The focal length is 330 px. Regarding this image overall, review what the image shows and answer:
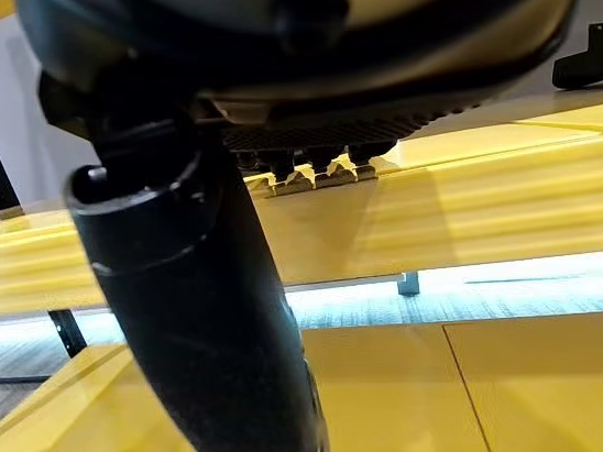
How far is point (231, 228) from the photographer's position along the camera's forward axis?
64mm

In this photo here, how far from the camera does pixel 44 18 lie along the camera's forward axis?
0.148 ft

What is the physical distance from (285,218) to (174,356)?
0.308ft

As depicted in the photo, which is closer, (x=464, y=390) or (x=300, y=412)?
(x=300, y=412)

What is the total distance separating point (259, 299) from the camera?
7.1 cm

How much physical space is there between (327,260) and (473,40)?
116mm

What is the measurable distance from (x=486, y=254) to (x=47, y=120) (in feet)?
0.500

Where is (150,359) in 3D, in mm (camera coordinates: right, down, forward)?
(-30, 27, 65)

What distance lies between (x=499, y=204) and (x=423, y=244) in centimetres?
3.2

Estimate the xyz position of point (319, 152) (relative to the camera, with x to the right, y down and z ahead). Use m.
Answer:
(0.006, -0.024, 0.111)

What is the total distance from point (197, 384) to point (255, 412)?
0.049 ft

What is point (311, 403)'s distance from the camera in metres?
0.086

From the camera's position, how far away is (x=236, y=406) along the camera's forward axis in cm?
7.1

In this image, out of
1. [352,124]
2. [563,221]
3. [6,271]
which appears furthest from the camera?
[6,271]

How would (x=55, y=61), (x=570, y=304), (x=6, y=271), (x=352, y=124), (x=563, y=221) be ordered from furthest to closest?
(x=570, y=304), (x=6, y=271), (x=563, y=221), (x=352, y=124), (x=55, y=61)

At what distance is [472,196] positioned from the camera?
0.139 meters

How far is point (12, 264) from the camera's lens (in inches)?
7.36

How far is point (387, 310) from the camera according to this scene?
3.421 ft

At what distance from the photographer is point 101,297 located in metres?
0.180

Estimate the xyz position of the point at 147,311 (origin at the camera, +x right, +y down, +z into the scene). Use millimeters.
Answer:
(-29, 16, 60)

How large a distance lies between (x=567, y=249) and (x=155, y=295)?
0.503 feet

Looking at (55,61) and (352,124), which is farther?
(352,124)

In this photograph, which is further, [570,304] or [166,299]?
[570,304]
